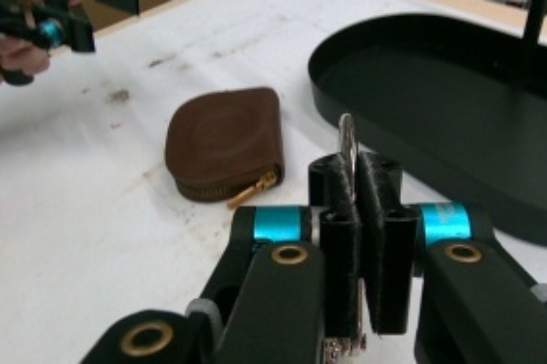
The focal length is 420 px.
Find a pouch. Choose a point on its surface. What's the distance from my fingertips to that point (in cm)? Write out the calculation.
Where the fingertips would meet: pixel (350, 243), depth ≈ 11.2 cm
Pouch: pixel (222, 145), depth ≈ 29.8 cm
Ahead = object depth - fingertip depth = 29.8 - 11.2 = 18.6 cm
Right of the fingertips ≈ -7.6 cm
Down from the fingertips ≈ -5.6 cm
Distance = √(ahead² + right² + down²) = √(18.6² + (-7.6)² + (-5.6)²) = 20.9 cm
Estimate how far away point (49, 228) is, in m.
0.306
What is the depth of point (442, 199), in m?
0.269
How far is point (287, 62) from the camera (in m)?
0.423
